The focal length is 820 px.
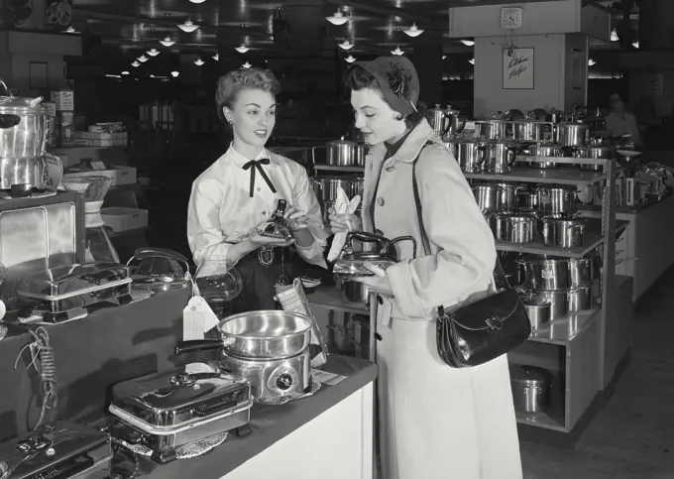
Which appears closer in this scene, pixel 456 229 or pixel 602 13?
pixel 456 229

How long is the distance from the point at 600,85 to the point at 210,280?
954 inches

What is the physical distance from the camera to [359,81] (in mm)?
2514

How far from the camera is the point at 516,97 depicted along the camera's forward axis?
9.17 metres

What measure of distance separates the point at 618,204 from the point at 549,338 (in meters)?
3.65

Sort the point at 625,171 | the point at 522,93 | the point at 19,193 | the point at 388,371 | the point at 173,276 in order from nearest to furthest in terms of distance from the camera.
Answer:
the point at 19,193 → the point at 173,276 → the point at 388,371 → the point at 625,171 → the point at 522,93

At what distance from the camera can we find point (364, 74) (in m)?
2.49

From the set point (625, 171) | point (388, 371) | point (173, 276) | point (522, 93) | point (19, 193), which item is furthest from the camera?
point (522, 93)

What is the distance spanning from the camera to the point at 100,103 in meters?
28.4

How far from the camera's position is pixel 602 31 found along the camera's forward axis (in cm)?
952

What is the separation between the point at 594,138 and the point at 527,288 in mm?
2779

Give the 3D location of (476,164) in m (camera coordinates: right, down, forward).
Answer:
(0.85, -0.46, 5.02)

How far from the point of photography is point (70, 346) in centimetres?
192

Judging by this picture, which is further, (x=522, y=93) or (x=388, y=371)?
(x=522, y=93)

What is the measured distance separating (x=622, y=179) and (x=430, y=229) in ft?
18.0

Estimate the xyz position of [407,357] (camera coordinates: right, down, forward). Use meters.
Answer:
(0.23, 0.39, 2.69)

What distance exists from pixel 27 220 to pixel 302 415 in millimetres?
826

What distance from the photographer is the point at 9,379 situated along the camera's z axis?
178cm

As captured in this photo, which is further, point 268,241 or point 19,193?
point 268,241

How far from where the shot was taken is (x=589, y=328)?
4.50 meters

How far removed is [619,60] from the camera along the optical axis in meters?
16.8

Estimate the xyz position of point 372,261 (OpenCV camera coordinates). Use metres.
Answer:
(0.11, 0.07, 2.46)

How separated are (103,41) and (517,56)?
64.0 ft
